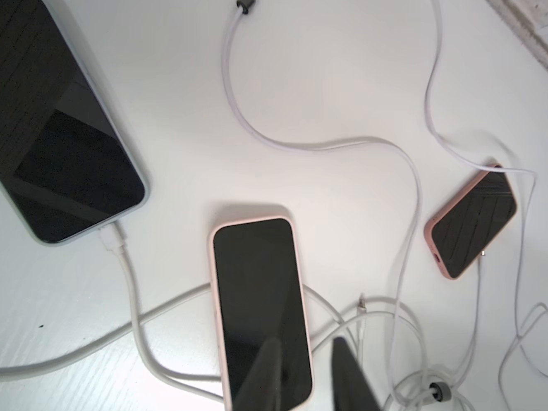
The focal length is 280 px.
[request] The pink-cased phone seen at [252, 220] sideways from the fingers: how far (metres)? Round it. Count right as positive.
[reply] -0.05
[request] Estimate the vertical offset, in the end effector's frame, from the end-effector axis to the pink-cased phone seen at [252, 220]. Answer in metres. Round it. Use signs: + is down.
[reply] 0.04
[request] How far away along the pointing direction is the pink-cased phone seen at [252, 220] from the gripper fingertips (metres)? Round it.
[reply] 0.13
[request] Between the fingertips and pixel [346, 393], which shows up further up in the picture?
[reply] the fingertips
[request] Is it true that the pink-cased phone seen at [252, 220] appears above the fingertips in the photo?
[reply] yes
